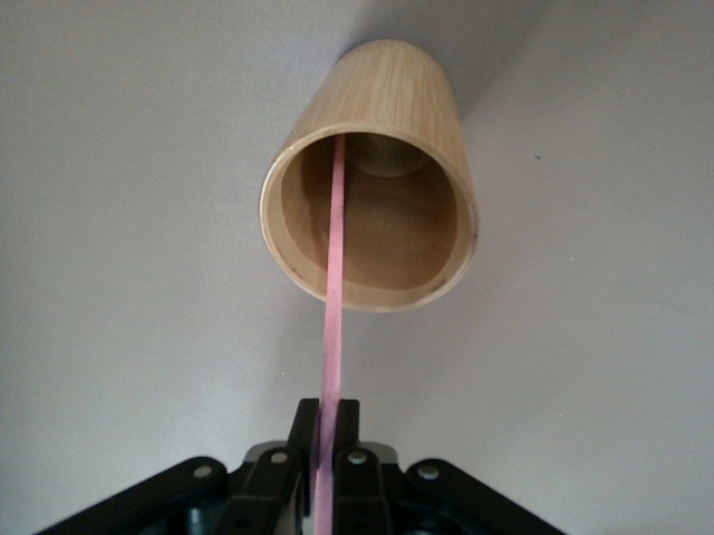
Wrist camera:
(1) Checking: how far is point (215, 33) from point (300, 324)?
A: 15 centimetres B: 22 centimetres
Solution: B
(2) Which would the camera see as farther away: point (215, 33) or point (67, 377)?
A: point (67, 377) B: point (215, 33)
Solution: A
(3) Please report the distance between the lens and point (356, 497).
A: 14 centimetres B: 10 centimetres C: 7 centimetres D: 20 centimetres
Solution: B
